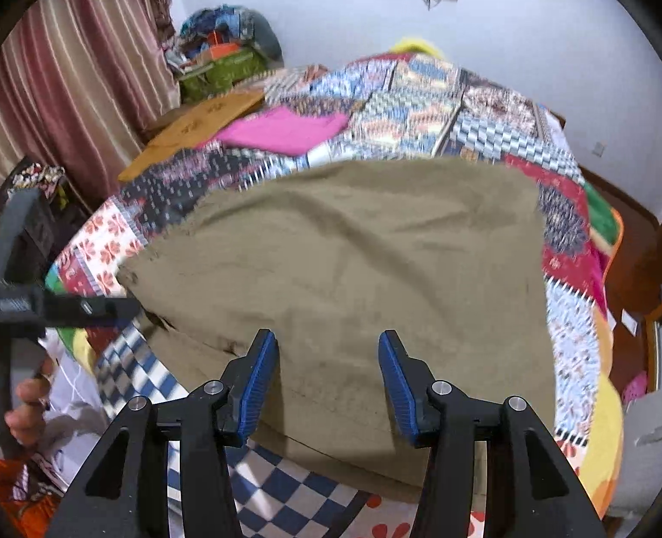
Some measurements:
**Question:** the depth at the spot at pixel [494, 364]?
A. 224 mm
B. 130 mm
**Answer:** B

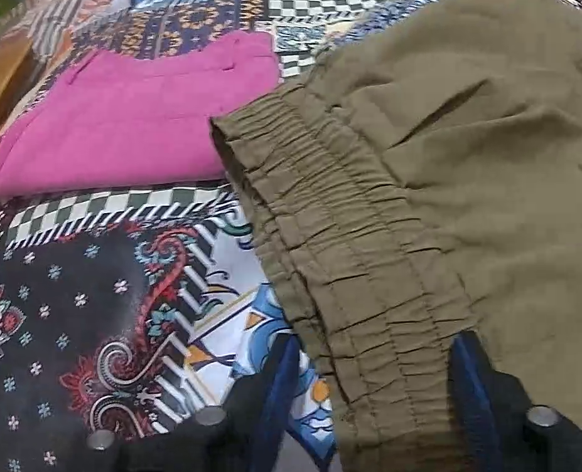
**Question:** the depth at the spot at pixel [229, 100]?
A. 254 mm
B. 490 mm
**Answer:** A

